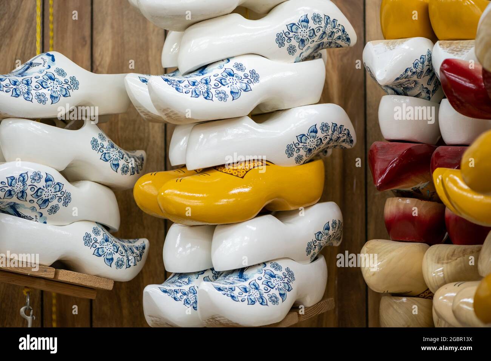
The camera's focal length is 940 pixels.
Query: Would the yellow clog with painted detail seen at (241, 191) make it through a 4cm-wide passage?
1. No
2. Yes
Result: 1
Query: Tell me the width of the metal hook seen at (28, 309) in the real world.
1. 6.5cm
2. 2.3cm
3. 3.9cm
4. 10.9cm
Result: 2
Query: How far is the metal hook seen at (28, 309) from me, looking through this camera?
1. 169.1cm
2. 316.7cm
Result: 1
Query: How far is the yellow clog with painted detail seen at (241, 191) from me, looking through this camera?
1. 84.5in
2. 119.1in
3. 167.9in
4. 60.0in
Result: 4
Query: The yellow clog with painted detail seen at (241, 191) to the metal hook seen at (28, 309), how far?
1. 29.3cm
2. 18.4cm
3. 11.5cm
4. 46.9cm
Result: 4
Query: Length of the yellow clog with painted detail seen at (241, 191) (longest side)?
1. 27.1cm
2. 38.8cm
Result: 1
